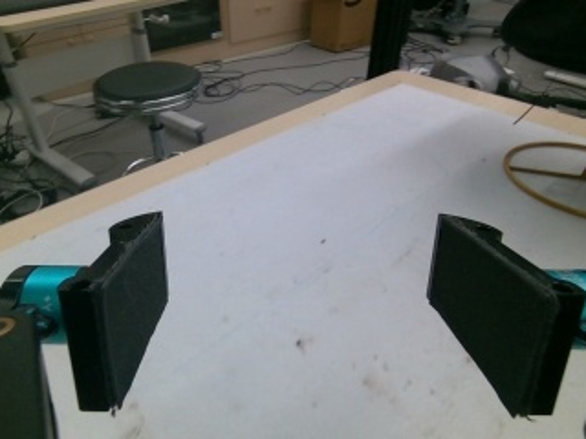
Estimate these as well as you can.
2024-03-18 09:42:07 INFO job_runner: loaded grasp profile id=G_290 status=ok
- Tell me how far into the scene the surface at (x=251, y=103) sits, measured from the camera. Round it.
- Roughly 2.2 m
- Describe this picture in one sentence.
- Two black gripper jaws reach over a smudged white tabletop with a pale wooden edge, with a round stool and cables on the floor behind it.
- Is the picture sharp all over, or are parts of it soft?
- It is a little soft and grainy overall, but most things can still be made out.
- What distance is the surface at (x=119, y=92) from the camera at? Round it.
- Roughly 1.0 m
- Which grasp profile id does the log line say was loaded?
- The log line says grasp profile G_290 was loaded.
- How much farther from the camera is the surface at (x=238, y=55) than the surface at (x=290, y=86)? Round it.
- Roughly 0.5 m
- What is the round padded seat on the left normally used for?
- It is a stool, used for sitting on.
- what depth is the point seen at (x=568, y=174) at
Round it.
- Roughly 0.5 m
